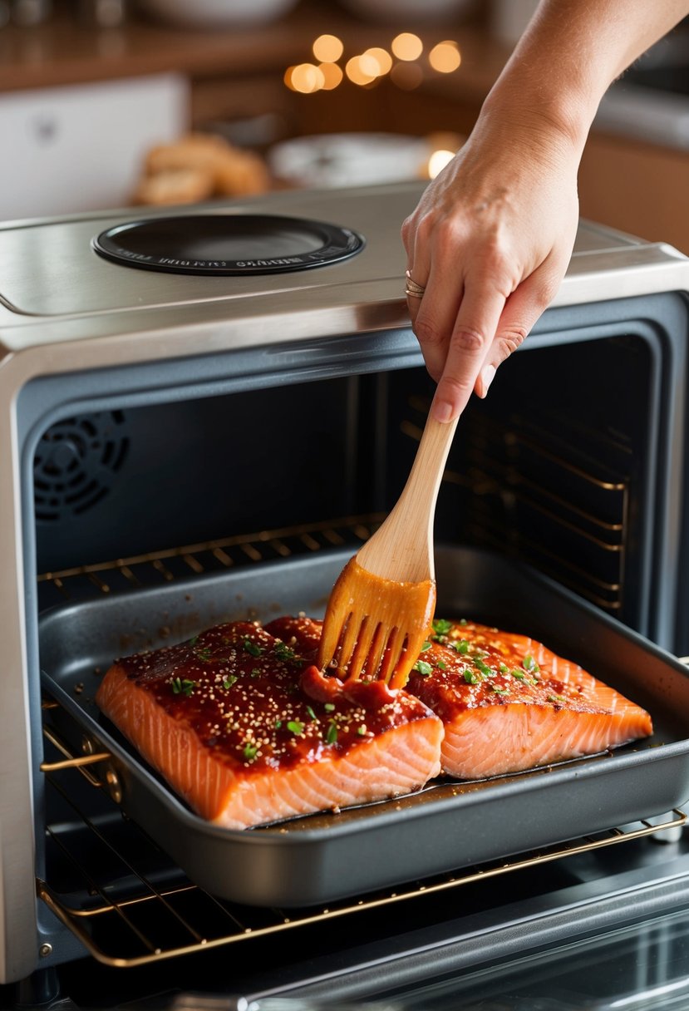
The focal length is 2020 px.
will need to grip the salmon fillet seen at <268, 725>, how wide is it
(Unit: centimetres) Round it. 12
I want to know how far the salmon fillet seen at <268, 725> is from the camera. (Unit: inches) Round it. 44
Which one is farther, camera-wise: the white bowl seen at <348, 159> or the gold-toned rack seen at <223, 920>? white bowl
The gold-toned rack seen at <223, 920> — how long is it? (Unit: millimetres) 363
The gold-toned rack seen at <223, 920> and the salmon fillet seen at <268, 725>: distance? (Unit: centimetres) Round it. 13
